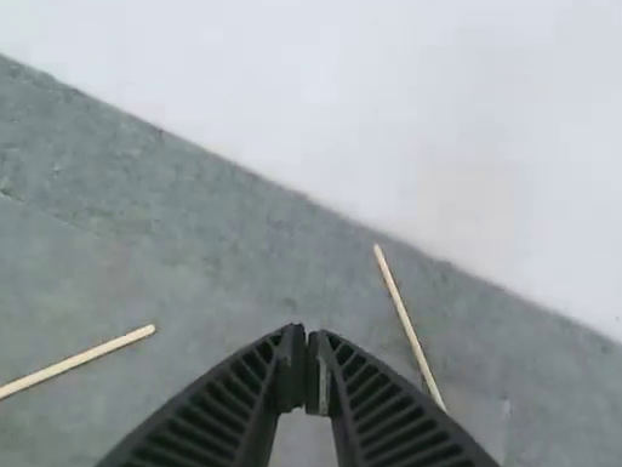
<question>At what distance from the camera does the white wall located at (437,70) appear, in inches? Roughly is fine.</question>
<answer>Depth: 14 inches.</answer>
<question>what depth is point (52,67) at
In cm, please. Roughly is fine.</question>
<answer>Approximately 45 centimetres.</answer>
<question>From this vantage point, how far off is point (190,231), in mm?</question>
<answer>Point (190,231) sits about 413 millimetres away.</answer>
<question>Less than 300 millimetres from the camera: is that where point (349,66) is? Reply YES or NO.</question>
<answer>NO</answer>
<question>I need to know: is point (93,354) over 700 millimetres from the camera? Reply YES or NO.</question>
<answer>NO</answer>
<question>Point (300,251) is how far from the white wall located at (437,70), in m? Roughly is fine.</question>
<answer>I'd say 0.17 metres.</answer>
